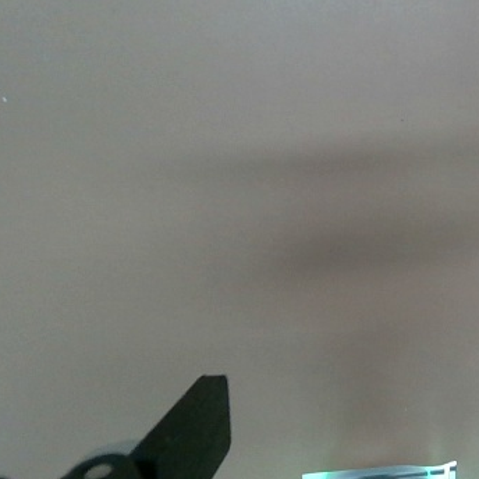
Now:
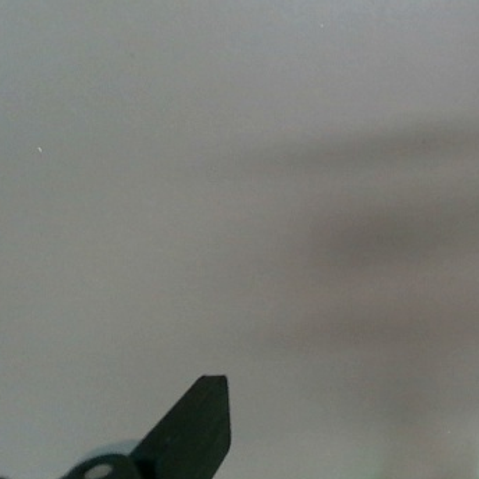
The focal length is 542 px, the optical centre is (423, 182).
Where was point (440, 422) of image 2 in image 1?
[398, 400]
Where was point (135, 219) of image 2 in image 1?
[102, 179]
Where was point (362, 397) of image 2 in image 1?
[322, 372]
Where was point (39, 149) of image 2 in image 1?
[4, 99]
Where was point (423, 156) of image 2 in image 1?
[400, 134]
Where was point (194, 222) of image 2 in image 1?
[164, 185]
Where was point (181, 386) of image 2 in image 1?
[136, 355]
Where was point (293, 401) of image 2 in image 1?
[251, 375]
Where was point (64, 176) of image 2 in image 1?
[29, 129]
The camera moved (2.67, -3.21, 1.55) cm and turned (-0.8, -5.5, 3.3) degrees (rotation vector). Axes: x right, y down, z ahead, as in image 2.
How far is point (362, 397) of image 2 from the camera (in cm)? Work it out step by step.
In image 1: (322, 372)
Lens distortion: small
Without the rotation = (322, 372) rotated by (0.8, 5.5, -3.3) degrees = (386, 365)
Parallax in y = 365 - 397 = -32 px
Pixels from centre = 365 - 182 = 183 px
Depth = (focal length * move down - pixels from centre * move ahead) / parallax = (542 * (-3.21) - 183 * 1.55) / (-32) = (-1739.82 - 283.65) / (-32) = -2023.47 / (-32) = 63.2 cm
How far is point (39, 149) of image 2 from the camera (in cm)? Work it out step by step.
In image 1: (4, 99)
Lens distortion: too large to triangulate
Estimated depth: about 53.0 cm
